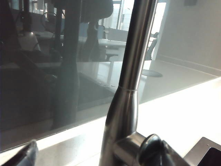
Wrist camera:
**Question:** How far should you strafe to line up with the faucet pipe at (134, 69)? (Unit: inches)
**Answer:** Right: 1.2 inches

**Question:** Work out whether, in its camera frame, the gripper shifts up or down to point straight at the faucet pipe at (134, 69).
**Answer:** Up

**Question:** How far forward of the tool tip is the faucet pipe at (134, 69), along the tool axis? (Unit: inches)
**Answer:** 3.6 inches

